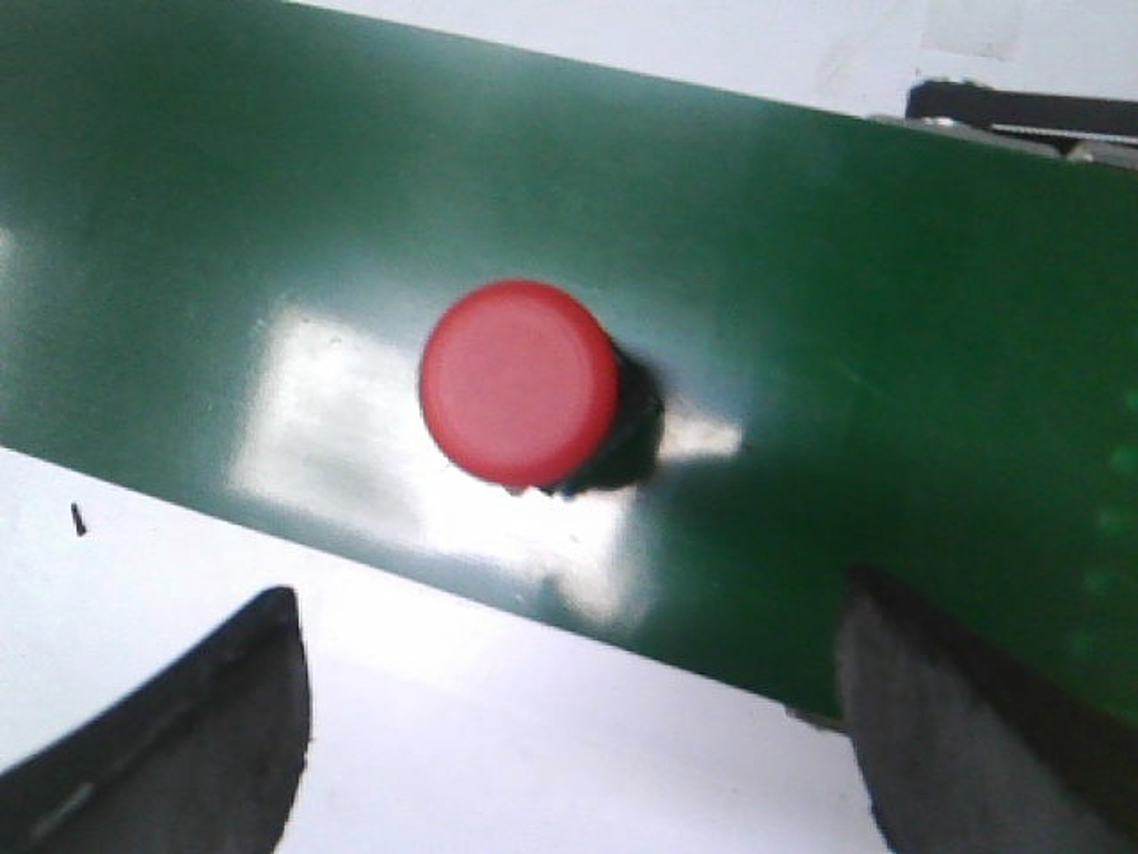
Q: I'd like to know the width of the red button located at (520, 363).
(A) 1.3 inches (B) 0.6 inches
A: (A)
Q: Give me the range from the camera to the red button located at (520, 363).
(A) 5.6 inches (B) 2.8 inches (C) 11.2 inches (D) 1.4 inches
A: (A)
